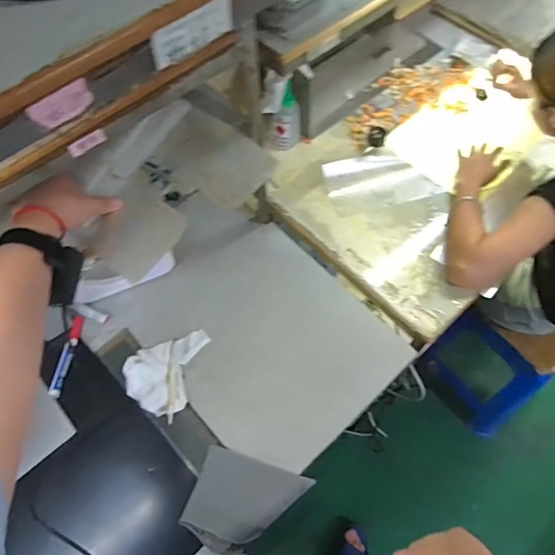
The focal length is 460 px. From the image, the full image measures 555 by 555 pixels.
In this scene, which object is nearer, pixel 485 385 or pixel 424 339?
pixel 424 339

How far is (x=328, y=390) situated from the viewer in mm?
789

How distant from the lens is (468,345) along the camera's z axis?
5.073 ft

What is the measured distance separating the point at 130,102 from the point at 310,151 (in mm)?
571

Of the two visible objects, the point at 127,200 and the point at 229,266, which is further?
the point at 229,266

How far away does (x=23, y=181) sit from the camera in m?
0.463

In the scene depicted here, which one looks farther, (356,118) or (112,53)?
(356,118)

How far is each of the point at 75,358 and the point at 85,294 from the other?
11.2 cm

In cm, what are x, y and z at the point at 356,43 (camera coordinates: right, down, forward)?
(20.5, -60.8, 120.6)

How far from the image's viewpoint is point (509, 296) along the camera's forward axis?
1104mm

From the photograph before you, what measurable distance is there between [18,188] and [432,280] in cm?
69.3

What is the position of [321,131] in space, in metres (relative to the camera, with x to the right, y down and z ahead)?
(0.098, -0.324, 1.027)

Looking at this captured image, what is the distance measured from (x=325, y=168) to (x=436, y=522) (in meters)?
1.273

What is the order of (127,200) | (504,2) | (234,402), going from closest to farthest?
(127,200)
(234,402)
(504,2)

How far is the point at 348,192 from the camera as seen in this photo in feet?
3.135

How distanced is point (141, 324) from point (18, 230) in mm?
375

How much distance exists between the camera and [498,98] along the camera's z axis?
3.552ft

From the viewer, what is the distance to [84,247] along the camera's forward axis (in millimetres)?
606

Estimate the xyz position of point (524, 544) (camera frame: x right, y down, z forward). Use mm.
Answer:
(792, 857, 1489)

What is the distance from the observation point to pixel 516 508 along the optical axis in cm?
151.3

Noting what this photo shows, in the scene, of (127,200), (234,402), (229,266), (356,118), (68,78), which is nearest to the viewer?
(68,78)

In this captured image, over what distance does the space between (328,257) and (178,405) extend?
38.6 cm

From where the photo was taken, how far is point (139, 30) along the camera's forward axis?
27.1 centimetres
